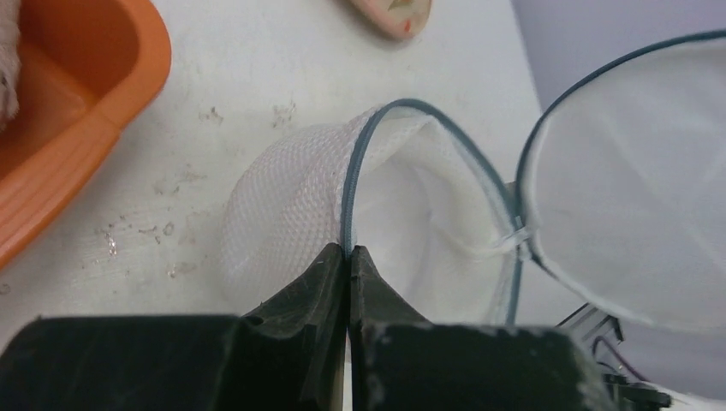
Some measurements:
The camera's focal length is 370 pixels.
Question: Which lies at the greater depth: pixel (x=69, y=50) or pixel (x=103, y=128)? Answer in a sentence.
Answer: Pixel (x=69, y=50) is further.

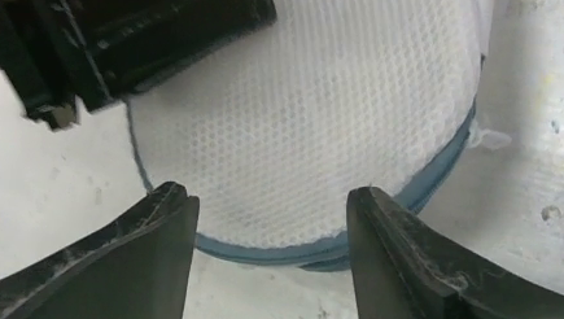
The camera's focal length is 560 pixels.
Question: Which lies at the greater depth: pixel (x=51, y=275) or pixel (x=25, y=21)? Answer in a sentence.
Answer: Pixel (x=25, y=21) is further.

